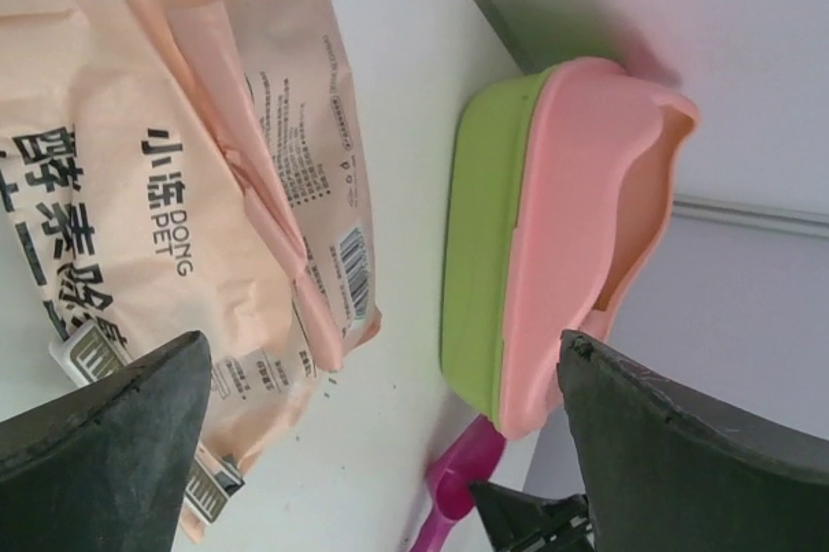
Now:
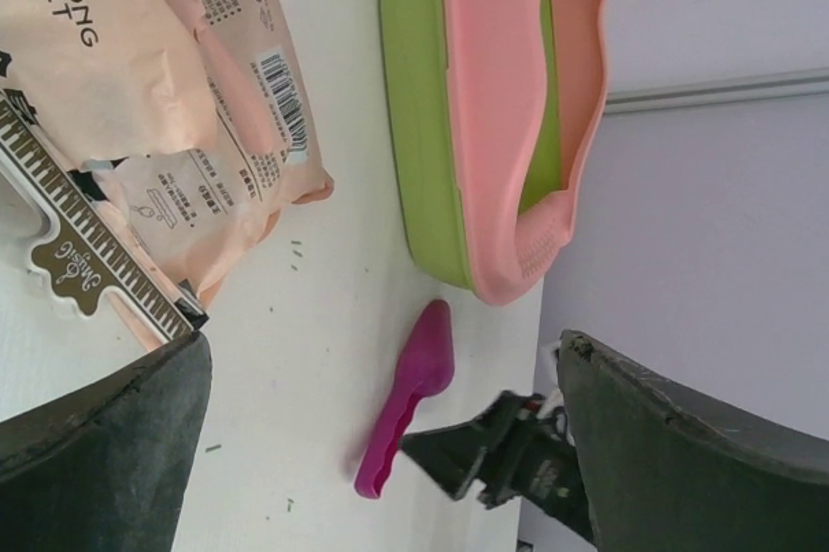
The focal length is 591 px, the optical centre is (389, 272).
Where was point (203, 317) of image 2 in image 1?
[239, 484]
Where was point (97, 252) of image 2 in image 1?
hidden
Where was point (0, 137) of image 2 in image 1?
[85, 365]
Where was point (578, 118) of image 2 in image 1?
[630, 246]
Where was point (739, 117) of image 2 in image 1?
[787, 250]
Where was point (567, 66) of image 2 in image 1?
[630, 193]
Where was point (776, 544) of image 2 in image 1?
on the gripper
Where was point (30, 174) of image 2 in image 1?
hidden
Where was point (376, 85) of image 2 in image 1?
[439, 206]
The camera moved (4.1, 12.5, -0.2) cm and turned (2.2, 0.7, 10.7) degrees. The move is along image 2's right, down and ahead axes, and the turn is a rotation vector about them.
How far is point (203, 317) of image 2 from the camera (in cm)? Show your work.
Match in image 1: (239, 484)
Lens distortion: small
Without the rotation = (239, 484) rotated by (-2.2, -0.7, -10.7) degrees = (274, 536)
Shift in y = 536 - 317 = 219 px
Pixels from centre = 536 - 272 = 264 px
Depth = (focal length * move down - pixels from centre * move ahead) / shift = (591 * 12.5 - 264 * (-0.2)) / 219 = (7387.5 - (-52.8)) / 219 = 7440.3 / 219 = 34.0 cm
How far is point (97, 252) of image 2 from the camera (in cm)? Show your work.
Match in image 1: hidden, so can't triangulate
Depth: about 27.7 cm
